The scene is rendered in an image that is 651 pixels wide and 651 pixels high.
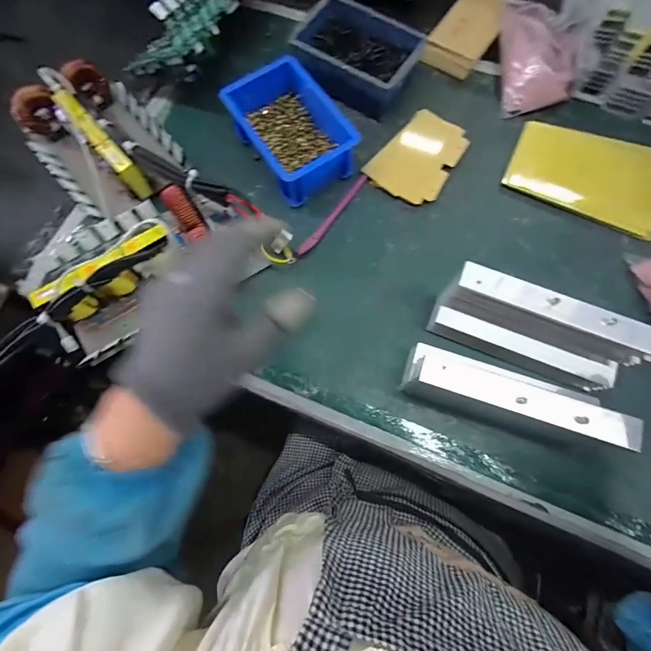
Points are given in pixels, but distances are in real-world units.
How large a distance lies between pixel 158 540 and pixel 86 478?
0.057 meters

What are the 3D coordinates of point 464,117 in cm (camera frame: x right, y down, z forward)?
(17.7, -26.6, 44.9)

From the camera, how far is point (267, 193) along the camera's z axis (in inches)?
16.58

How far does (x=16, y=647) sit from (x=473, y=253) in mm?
456

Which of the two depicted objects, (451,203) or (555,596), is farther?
(555,596)

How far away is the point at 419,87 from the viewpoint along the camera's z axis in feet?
1.535

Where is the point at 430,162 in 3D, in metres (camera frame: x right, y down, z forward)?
(0.125, -0.193, 0.418)

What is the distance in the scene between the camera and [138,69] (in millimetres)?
435

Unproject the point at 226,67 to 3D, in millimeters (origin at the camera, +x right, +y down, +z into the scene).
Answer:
(-132, -342, 467)

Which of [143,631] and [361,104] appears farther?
[361,104]

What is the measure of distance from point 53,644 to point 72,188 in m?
0.419

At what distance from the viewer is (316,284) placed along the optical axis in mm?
403

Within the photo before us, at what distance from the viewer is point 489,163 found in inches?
16.67

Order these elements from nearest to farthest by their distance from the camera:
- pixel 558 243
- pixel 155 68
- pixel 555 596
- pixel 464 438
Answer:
pixel 464 438 → pixel 558 243 → pixel 155 68 → pixel 555 596

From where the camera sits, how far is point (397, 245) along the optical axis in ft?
1.318

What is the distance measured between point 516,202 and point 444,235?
98mm

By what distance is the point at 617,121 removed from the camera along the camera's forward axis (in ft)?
1.479

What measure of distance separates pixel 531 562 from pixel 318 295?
822 mm

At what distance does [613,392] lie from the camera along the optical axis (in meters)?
0.363

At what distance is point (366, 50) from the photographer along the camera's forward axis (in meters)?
0.437

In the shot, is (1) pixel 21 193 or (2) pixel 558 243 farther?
(1) pixel 21 193

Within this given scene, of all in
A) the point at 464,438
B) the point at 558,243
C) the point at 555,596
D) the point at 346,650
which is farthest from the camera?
the point at 555,596

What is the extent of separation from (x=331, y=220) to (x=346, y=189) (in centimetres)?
4.4
